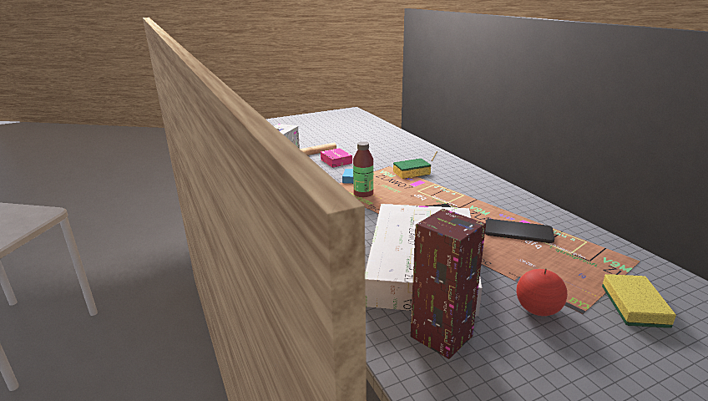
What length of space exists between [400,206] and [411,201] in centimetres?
16.0

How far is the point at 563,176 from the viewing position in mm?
1391

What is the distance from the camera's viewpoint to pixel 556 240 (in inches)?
38.54

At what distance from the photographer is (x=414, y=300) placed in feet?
2.259

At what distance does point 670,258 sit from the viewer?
3.748ft

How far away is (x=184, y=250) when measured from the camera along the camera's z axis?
2.282 m

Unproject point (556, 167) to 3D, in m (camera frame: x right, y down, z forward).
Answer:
(0.616, -0.100, 1.407)

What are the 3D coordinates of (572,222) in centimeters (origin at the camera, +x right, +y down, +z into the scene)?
(49.6, 5.0, 105.1)

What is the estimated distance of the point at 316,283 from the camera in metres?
0.264

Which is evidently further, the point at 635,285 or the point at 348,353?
the point at 635,285

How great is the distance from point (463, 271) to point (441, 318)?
0.083 m

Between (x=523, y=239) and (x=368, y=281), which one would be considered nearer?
(x=368, y=281)

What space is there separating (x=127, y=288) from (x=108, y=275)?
0.545 feet

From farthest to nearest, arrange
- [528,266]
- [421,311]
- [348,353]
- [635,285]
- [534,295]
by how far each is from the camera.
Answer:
[528,266] → [635,285] → [534,295] → [421,311] → [348,353]

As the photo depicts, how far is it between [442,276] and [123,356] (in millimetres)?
1443

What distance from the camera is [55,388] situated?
150.9cm

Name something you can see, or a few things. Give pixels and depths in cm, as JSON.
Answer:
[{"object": "box", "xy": [336, 157], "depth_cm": 138.7}, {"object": "phone", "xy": [519, 230], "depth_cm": 100.1}, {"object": "sponge", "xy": [412, 168], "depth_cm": 129.0}]

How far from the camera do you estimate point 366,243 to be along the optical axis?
983 mm
